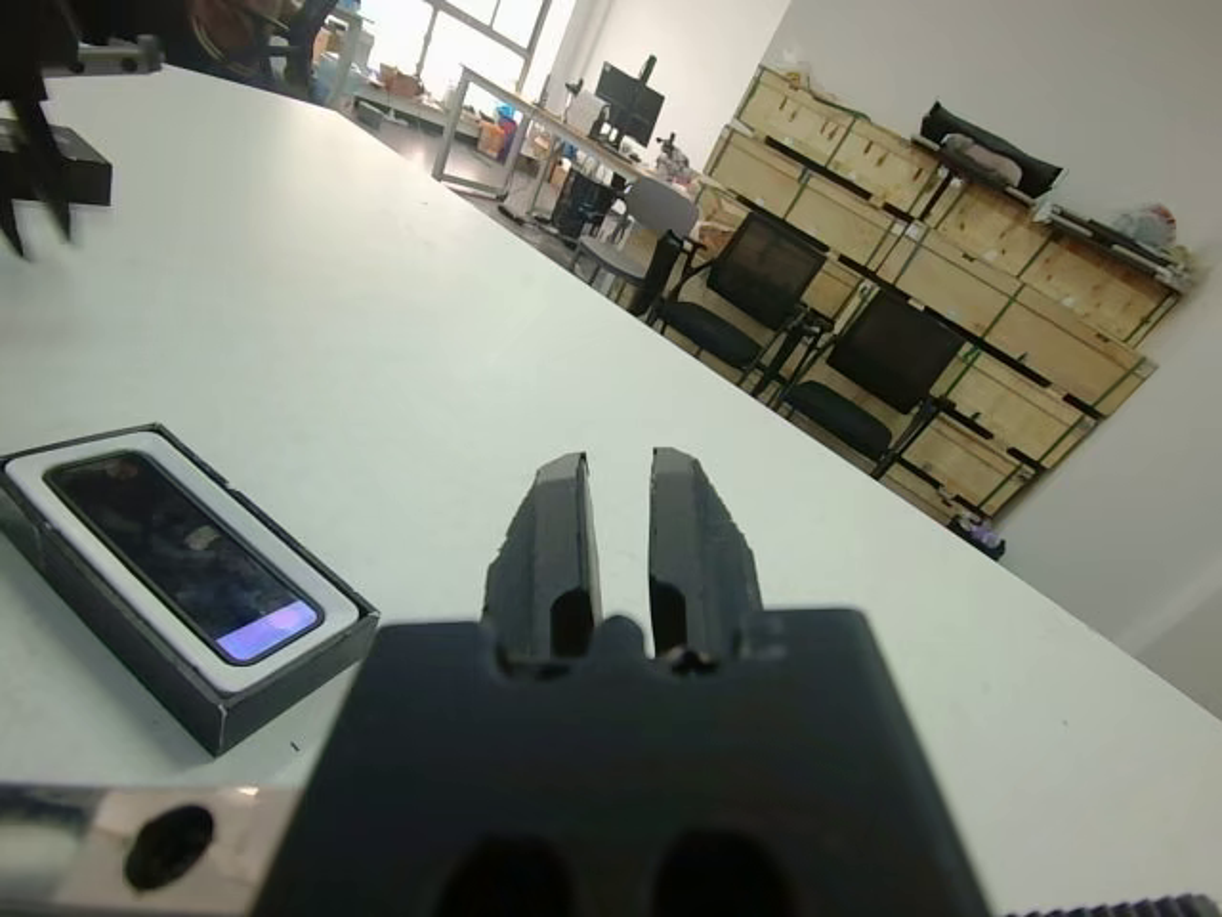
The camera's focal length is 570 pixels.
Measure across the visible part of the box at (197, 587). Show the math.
Real span: about 11.0 cm
Endpoints: (53, 443), (306, 696)
Span in pixels = sqrt((306 - 53)^2 + (696 - 443)^2) = 358 px
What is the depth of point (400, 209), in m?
0.595
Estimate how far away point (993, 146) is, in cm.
228.0
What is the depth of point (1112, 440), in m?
2.171
